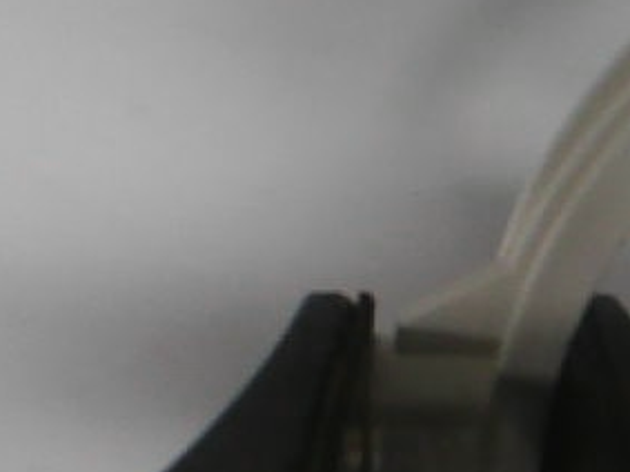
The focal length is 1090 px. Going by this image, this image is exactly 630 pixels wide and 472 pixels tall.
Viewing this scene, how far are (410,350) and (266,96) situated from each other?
0.297ft

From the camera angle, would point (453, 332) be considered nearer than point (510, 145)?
Yes

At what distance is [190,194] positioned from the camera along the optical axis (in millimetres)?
201

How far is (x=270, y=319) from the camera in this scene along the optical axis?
8.08 inches

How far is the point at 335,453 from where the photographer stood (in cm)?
9.9

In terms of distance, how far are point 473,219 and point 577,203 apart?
9.4cm

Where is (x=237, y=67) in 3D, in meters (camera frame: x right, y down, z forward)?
(-0.014, -0.030, 0.196)

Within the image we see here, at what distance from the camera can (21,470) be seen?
212mm

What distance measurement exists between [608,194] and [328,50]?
0.320ft

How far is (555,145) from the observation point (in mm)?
126

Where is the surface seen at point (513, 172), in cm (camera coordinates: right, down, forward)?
(3.6, -1.1, 19.8)

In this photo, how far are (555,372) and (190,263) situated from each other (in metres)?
0.103

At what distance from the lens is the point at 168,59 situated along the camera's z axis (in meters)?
0.196

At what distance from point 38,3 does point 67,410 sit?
7.3 cm

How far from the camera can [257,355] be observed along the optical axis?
0.207 m

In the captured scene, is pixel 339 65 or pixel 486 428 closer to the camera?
pixel 486 428

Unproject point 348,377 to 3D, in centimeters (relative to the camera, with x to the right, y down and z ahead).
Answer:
(0.3, 1.4, 11.1)

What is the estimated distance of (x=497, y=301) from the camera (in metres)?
0.114

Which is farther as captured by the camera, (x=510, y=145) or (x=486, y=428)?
(x=510, y=145)

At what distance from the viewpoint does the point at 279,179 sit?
200 mm
